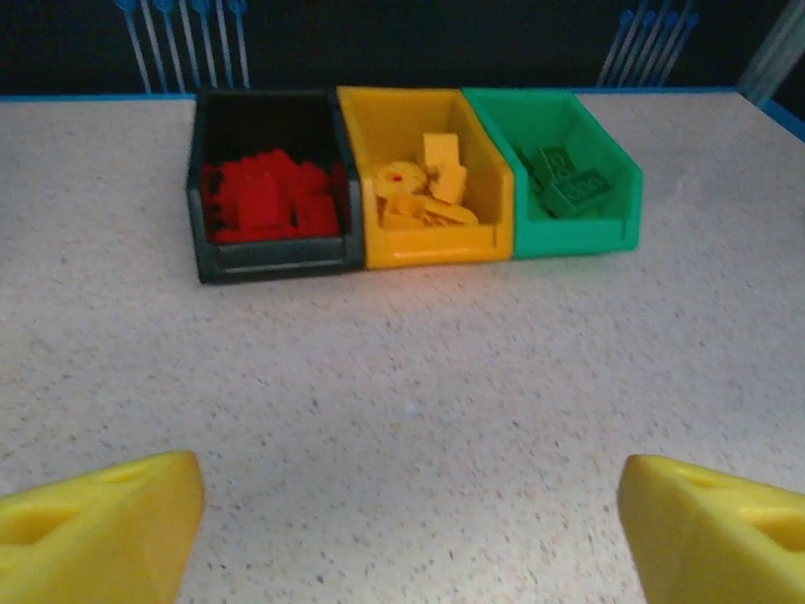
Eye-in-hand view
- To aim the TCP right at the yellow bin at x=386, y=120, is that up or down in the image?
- Up
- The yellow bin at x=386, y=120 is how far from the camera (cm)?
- About 46.7 cm
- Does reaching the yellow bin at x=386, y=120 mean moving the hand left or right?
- Left
